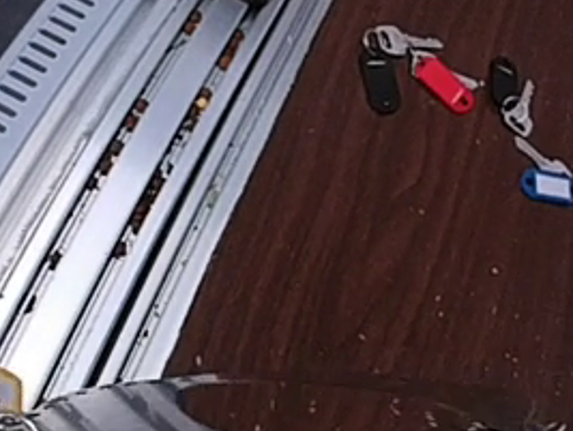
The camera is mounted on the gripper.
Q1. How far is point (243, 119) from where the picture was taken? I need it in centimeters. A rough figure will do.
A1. 43

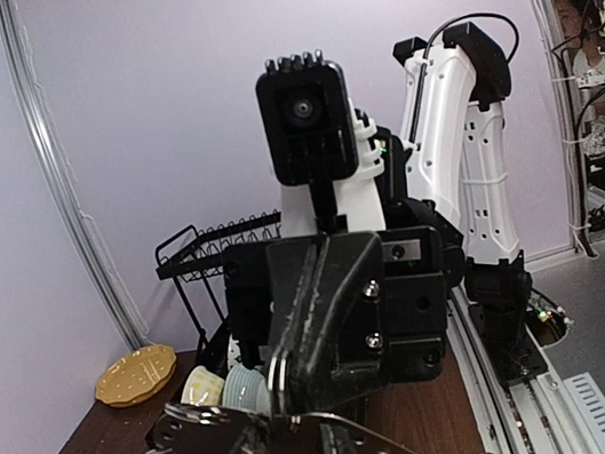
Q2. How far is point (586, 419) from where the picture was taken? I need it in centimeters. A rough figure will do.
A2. 32

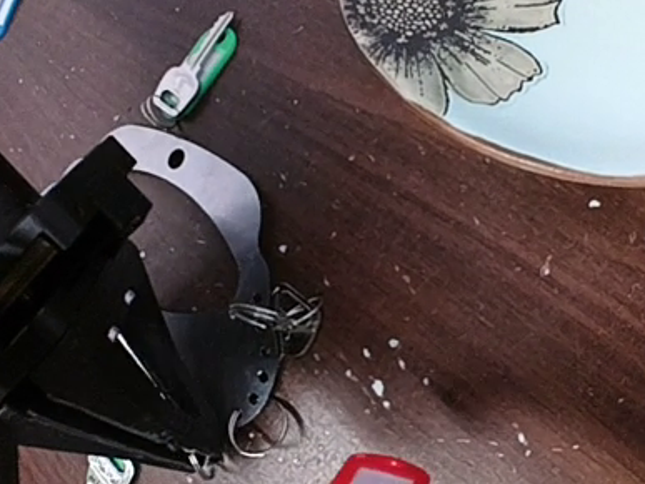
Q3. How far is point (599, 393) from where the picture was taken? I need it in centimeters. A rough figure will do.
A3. 15

